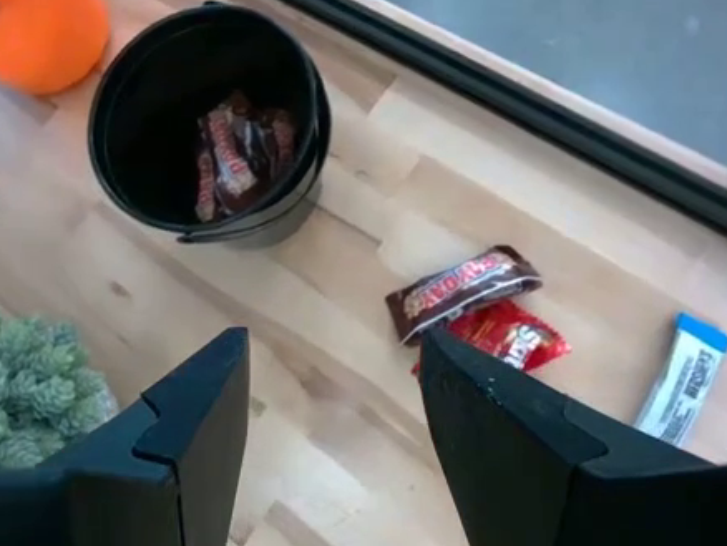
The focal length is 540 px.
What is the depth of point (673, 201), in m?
0.352
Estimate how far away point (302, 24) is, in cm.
45.0
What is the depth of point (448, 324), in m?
0.359
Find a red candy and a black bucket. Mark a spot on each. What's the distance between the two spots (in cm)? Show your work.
Red candy: pixel (485, 316), depth: about 36.0 cm
Black bucket: pixel (209, 123), depth: about 39.5 cm
Offset in the image plane: about 23.4 cm
Depth offset = 39.5 - 36.0 = 3.5 cm
Distance = sqrt(offset in the image plane^2 + depth offset^2) = sqrt(23.4^2 + 3.5^2) = 23.7 cm
